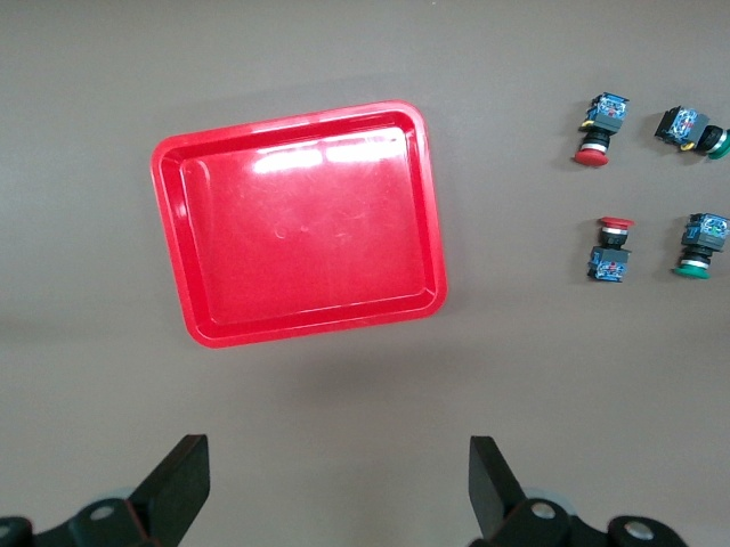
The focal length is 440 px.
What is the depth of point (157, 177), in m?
0.514
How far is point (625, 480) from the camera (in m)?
0.612
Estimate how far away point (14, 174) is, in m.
0.551
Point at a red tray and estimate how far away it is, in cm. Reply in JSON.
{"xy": [300, 221], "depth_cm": 55.6}
